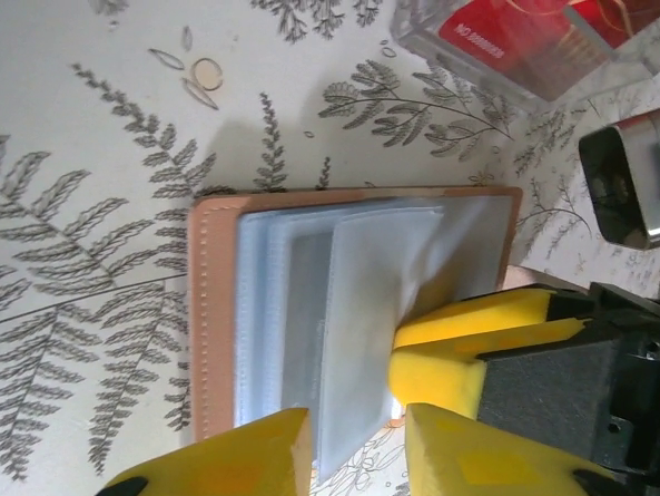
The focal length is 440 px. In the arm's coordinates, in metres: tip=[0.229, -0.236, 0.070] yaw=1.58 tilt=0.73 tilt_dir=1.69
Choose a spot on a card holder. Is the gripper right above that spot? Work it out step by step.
Card holder: pixel (214, 323)
Going straight down, the gripper lands at: (248, 342)
Offset right in the image ≈ -0.008 m
Offset up in the image ≈ 0.007 m
Image right, in the arm's axes = (cos(yaw), sin(yaw)) = (cos(1.58), sin(1.58)) = (-0.009, 1.000)
Image up, in the arm's axes = (-sin(yaw), cos(yaw)) = (-1.000, -0.009)
Move = offset right * image right + offset up * image up = -0.008 * (-0.009, 1.000) + 0.007 * (-1.000, -0.009) = (-0.007, -0.008) m
New position = tip + move = (0.229, -0.236) + (-0.007, -0.008) = (0.222, -0.244) m
Distance to move = sqrt((-0.007)^2 + (-0.008)^2) = 0.011 m
Lined up (within 0.02 m)? 0.011 < 0.02, so yes
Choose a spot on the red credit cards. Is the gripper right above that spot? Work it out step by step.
Red credit cards: pixel (525, 39)
Going straight down, the gripper lands at: (248, 342)
Offset right in the image ≈ 0.107 m
Offset up in the image ≈ 0.083 m
Image right, in the arm's axes = (cos(yaw), sin(yaw)) = (cos(1.58), sin(1.58)) = (-0.009, 1.000)
Image up, in the arm's axes = (-sin(yaw), cos(yaw)) = (-1.000, -0.009)
Move = offset right * image right + offset up * image up = 0.107 * (-0.009, 1.000) + 0.083 * (-1.000, -0.009) = (-0.084, 0.106) m
New position = tip + move = (0.229, -0.236) + (-0.084, 0.106) = (0.145, -0.130) m
Distance to move = sqrt((-0.084)^2 + 0.106^2) = 0.135 m
Lined up (within 0.02 m)? 0.135 >= 0.02, so no
